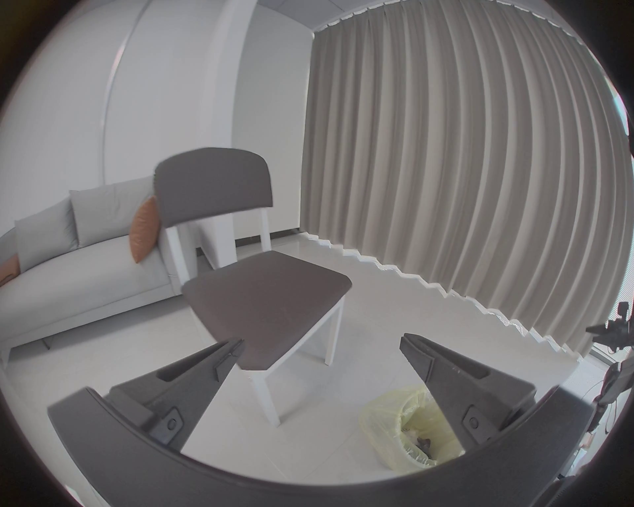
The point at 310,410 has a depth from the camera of 47.8 centimeters.
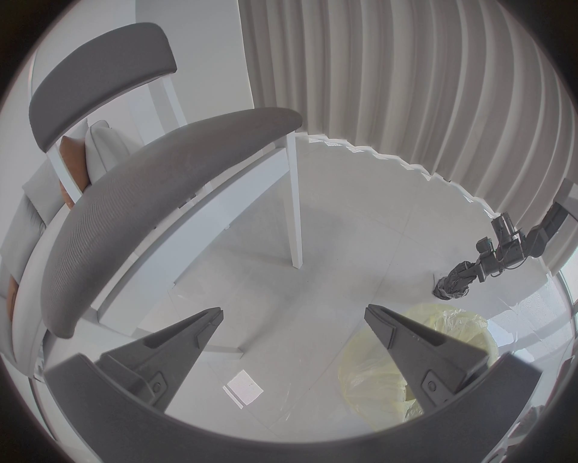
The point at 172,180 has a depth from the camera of 9.6 centimeters.
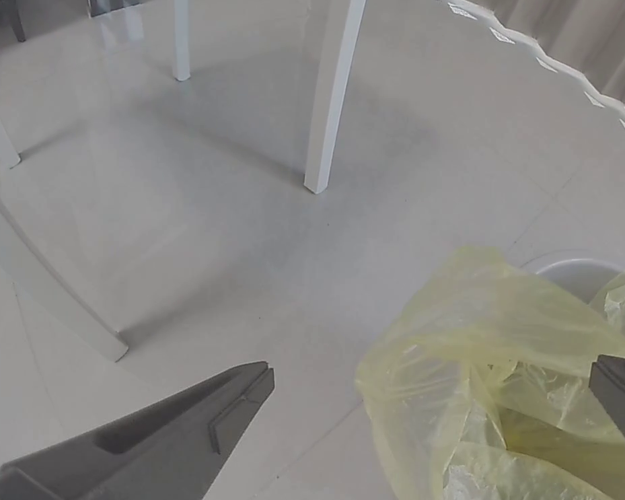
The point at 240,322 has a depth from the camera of 41.1 centimeters.
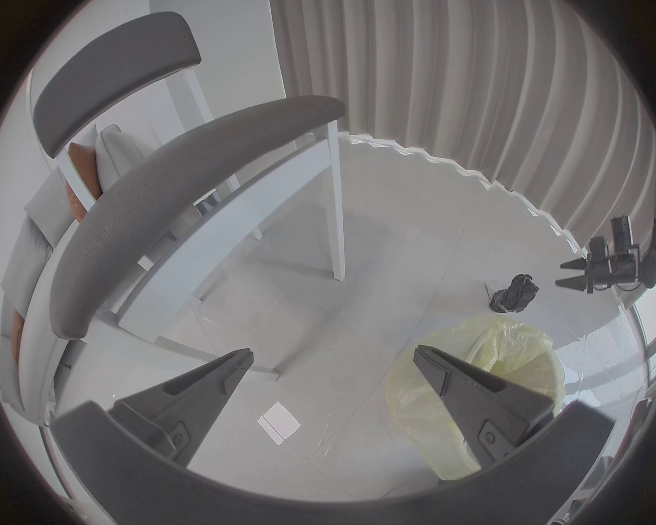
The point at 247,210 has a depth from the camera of 16.0 centimeters.
